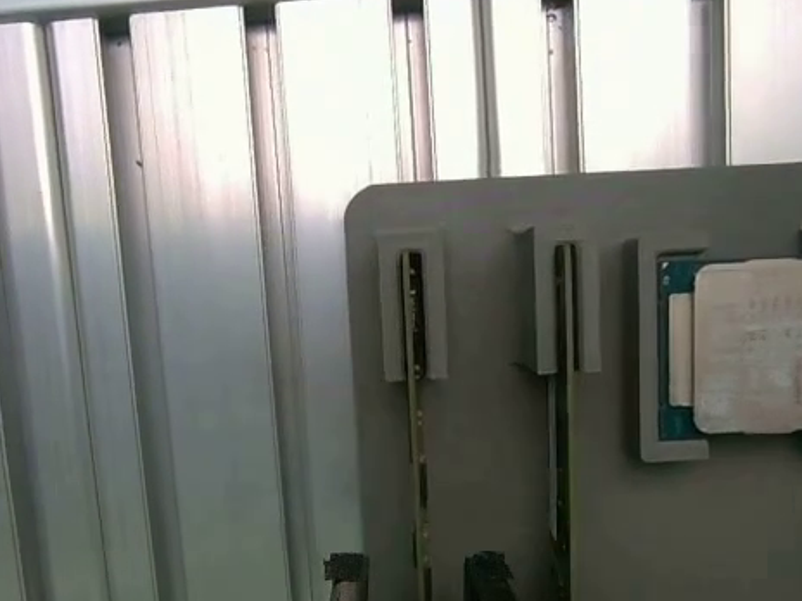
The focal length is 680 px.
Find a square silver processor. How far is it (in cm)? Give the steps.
Position in the image: (778, 339)
Opposite edges: (776, 259), (776, 432)
Span in pixels = 432 - 259 = 173 px
Actual span ≈ 4.3 cm
Depth = focal length · actual span / span in pixels = 680 · 4.3 / 173 = 16.9 cm
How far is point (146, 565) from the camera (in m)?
0.20
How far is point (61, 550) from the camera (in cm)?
20.1
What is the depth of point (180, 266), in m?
0.19
